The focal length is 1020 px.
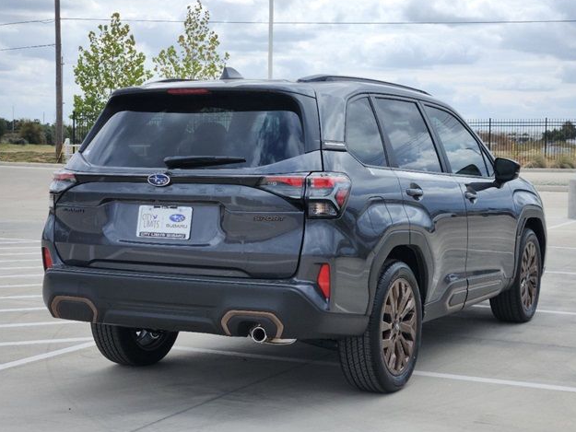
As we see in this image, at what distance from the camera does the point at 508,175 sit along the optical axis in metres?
7.83

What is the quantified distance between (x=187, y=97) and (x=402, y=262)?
1610 mm

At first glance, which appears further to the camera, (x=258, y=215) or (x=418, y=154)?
(x=418, y=154)

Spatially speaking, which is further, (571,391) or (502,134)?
(502,134)

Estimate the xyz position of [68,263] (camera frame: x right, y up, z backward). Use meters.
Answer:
(-1.27, -0.28, -5.90)

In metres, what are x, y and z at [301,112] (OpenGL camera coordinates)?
(0.08, 0.57, -5.58)

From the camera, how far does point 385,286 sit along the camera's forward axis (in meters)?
5.83

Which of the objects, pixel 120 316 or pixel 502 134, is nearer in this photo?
pixel 120 316

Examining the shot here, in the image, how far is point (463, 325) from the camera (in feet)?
28.2

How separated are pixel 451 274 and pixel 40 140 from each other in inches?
2492

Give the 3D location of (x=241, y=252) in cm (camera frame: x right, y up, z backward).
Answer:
(-24, -19, -536)

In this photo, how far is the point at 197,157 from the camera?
5591 millimetres

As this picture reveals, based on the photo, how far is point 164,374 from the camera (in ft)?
21.8

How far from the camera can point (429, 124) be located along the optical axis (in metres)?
7.08

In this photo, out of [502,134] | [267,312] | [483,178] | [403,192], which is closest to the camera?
[267,312]

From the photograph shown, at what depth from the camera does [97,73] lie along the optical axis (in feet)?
168

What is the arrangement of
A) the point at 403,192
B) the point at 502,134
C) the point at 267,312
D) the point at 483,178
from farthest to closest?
the point at 502,134
the point at 483,178
the point at 403,192
the point at 267,312

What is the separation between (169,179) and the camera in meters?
5.58

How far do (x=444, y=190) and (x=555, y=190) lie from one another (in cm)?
2346

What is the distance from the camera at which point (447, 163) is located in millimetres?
7188

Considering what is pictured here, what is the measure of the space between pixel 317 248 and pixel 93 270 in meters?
1.34

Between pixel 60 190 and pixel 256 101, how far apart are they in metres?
1.29

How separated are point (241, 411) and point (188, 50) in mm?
45013
